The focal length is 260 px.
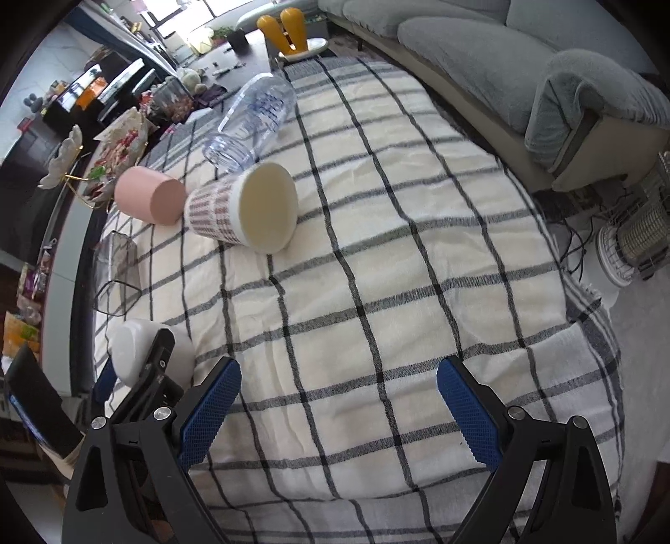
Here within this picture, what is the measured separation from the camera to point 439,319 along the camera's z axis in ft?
0.565

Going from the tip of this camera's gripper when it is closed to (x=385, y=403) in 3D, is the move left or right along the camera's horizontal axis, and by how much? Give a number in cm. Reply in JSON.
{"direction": "right", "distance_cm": 3.2}

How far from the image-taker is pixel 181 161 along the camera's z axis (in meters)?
0.312

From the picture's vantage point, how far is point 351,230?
208 mm

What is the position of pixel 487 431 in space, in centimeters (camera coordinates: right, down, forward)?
(4.7, 4.6, 6.3)

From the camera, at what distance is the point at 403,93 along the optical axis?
0.810 feet

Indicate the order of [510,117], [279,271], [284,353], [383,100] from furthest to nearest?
[510,117] → [383,100] → [279,271] → [284,353]

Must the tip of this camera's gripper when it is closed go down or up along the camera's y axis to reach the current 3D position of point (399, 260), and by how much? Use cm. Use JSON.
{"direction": "up", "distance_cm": 5.7}

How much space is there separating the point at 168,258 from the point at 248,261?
125 mm

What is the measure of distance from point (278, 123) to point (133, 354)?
0.275 metres

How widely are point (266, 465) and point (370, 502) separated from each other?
0.292 feet

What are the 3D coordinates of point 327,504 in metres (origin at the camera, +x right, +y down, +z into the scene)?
(-0.009, 0.180, 0.158)

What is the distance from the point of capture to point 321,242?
211 millimetres

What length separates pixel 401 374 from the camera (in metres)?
0.167

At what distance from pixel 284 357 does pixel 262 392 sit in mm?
35

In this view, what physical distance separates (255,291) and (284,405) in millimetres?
97

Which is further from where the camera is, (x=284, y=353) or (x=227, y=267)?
(x=227, y=267)

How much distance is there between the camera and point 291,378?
0.184 m

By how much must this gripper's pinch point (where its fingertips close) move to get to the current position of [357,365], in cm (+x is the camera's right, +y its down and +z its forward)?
(1.2, 1.9, 4.7)

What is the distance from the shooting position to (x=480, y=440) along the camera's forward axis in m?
0.065

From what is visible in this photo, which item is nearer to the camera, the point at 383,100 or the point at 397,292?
the point at 397,292

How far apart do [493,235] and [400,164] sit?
106 mm

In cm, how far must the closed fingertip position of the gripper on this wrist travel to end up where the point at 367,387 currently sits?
5.6

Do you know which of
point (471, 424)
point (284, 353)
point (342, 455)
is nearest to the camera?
point (471, 424)

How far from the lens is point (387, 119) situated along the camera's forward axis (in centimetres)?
23.8

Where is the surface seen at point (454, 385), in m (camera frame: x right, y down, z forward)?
(0.047, 0.039, 0.091)

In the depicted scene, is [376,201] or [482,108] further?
[482,108]
